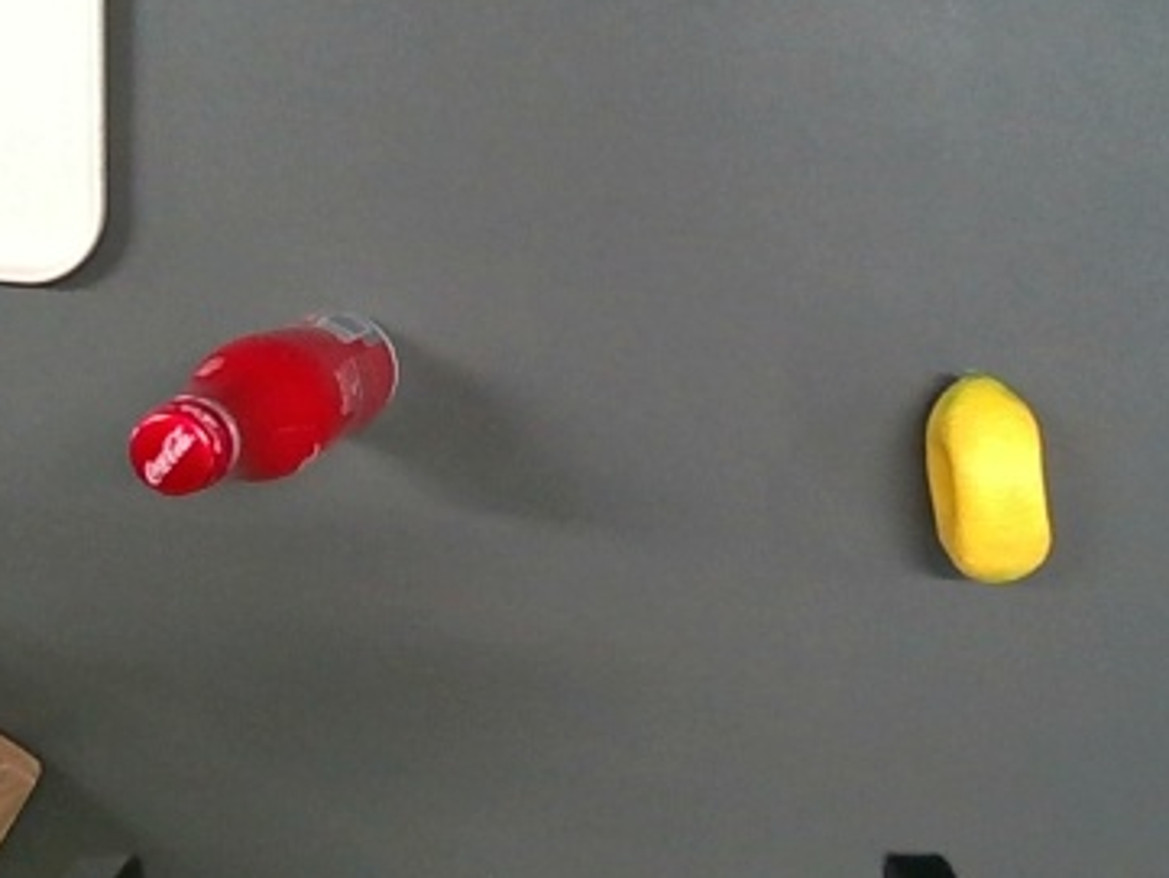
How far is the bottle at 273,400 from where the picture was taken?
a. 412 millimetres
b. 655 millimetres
a. 412 millimetres

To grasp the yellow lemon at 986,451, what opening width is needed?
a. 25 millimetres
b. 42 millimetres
b. 42 millimetres

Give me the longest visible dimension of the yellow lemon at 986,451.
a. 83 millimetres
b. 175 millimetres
a. 83 millimetres

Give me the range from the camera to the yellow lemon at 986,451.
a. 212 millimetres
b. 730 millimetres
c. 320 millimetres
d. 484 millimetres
d. 484 millimetres

